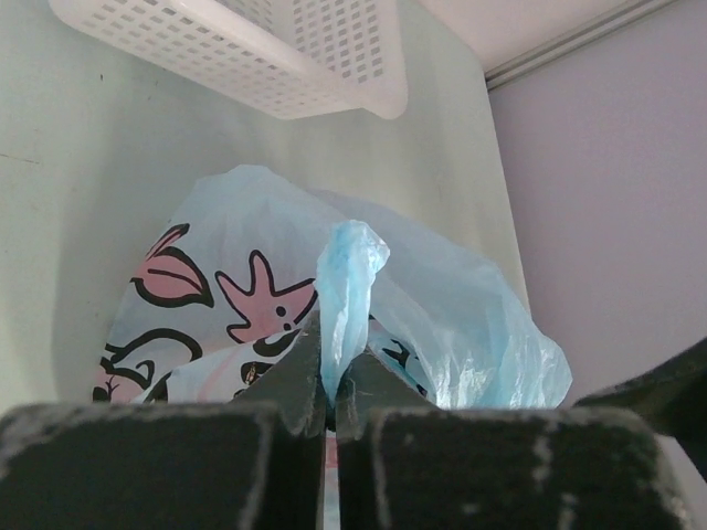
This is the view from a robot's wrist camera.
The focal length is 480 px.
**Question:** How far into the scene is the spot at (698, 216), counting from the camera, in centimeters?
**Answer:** 70.6

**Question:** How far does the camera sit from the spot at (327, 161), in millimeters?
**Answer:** 451

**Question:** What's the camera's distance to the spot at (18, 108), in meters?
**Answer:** 0.251

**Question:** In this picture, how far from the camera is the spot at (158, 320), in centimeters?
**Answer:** 25.9

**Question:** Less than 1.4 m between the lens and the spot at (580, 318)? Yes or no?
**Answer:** Yes

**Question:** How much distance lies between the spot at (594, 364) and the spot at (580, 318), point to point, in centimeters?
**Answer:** 7.7

